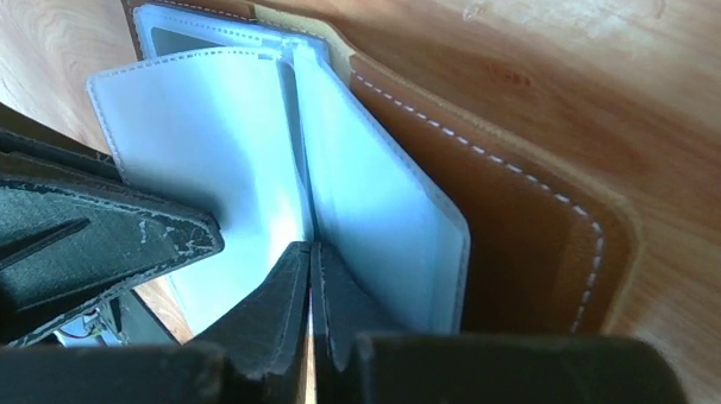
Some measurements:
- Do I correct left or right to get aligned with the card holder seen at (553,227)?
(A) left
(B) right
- (B) right
